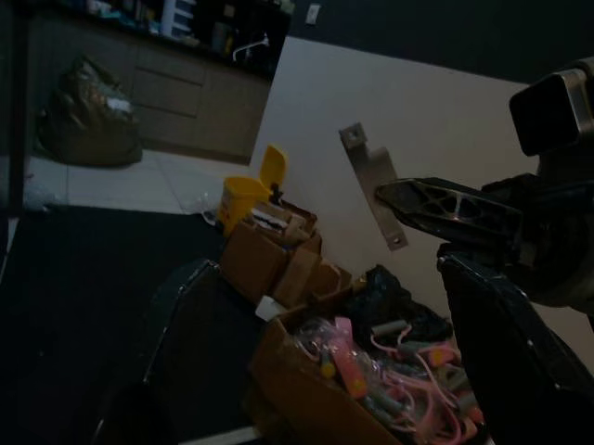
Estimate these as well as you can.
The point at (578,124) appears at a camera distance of 19.4cm.
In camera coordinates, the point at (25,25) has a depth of 110.3cm.
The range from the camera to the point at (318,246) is 144.5cm.
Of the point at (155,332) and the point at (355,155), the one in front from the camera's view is the point at (155,332).
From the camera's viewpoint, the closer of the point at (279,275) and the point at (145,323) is the point at (145,323).
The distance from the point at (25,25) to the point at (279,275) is 107.3cm.
